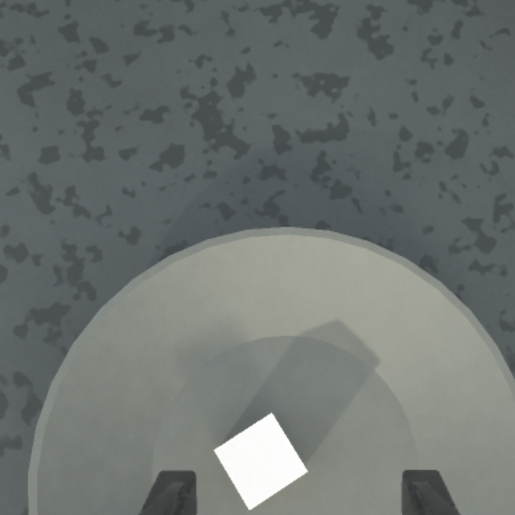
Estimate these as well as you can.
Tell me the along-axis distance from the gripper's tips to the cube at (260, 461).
The cube at (260, 461) is 7.8 centimeters ahead.
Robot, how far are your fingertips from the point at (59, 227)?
Looks like 16.8 centimeters.
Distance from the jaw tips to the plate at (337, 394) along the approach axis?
Approximately 10.9 centimeters.
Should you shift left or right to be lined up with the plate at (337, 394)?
Right, that's it.
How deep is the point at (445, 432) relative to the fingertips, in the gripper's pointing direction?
10.1 centimeters ahead.
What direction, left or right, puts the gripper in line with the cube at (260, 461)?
I'm going with left.
